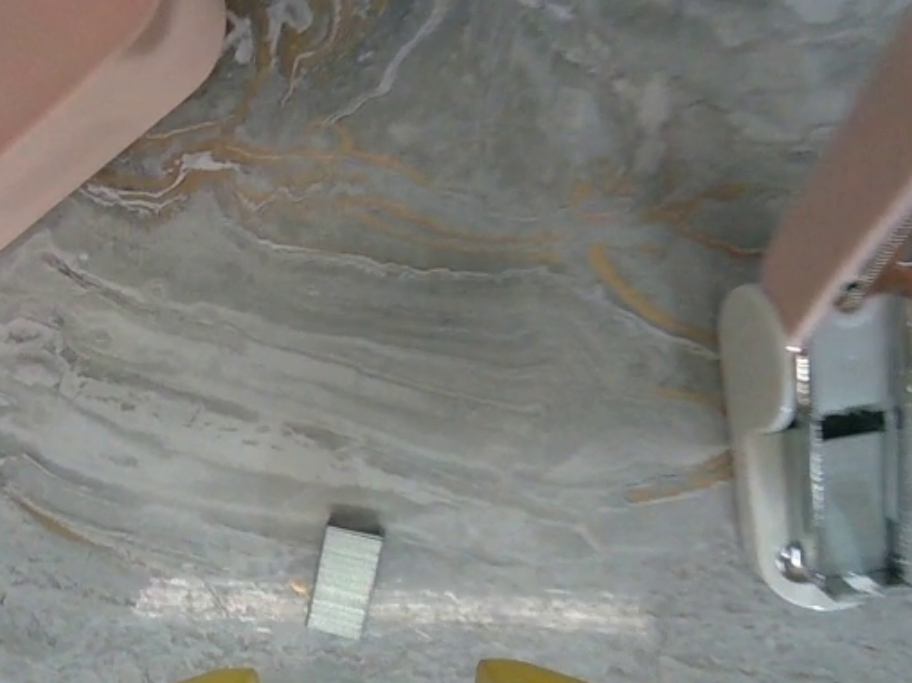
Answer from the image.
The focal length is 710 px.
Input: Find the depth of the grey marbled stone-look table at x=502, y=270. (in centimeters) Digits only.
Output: 13.6
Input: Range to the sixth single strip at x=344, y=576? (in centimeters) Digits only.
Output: 15.4
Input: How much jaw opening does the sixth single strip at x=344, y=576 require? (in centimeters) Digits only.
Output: 1.2
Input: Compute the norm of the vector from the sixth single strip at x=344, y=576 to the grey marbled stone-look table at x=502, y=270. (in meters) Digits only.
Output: 0.072
